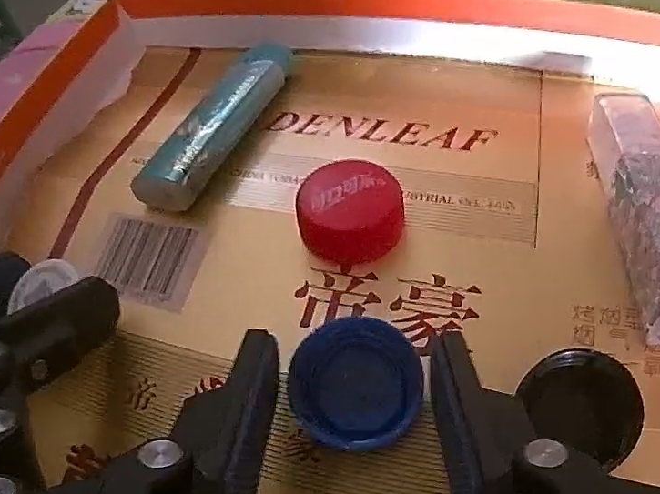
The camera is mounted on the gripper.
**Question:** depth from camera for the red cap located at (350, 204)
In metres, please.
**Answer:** Somewhere near 0.149 metres.

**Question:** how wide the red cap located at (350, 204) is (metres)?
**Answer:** roughly 0.029 metres

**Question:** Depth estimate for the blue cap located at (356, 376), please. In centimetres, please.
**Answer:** Roughly 11.8 centimetres.

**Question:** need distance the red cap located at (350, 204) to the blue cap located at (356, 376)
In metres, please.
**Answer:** Around 0.048 metres.

